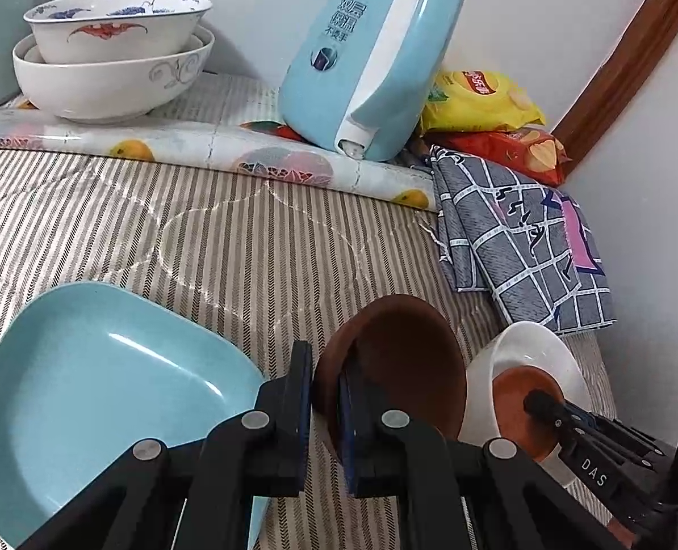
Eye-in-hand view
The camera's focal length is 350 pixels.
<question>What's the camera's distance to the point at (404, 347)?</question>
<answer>13.6 centimetres.</answer>
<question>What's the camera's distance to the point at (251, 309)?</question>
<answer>21.4 centimetres.</answer>
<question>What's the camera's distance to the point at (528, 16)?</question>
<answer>33.8 centimetres.</answer>
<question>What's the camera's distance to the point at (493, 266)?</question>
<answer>26.5 centimetres.</answer>
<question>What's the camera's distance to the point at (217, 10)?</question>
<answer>29.5 centimetres.</answer>
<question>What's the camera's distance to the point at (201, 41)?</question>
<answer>25.6 centimetres.</answer>
